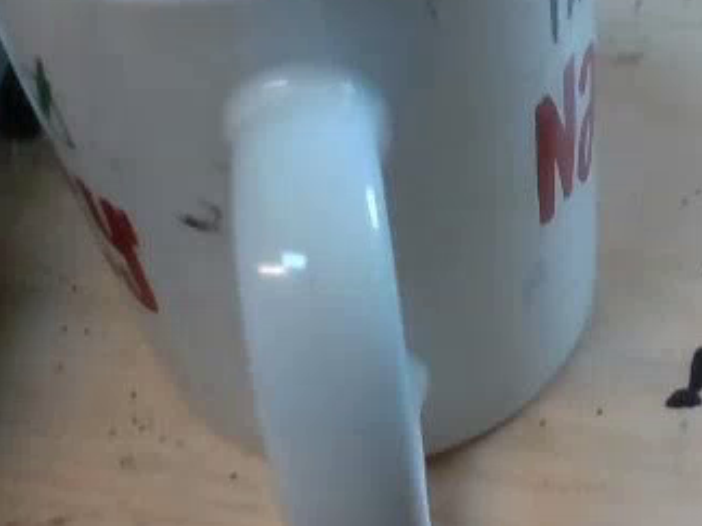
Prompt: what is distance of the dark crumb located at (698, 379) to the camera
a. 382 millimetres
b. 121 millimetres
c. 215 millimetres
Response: c. 215 millimetres

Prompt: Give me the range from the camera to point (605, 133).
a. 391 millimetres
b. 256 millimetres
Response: b. 256 millimetres

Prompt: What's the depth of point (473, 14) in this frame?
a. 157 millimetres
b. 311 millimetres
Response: a. 157 millimetres

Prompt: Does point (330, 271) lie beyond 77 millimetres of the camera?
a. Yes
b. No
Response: a. Yes

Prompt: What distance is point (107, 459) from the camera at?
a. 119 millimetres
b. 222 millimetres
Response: b. 222 millimetres

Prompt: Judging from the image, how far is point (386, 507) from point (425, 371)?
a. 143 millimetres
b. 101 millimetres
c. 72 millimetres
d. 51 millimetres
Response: d. 51 millimetres

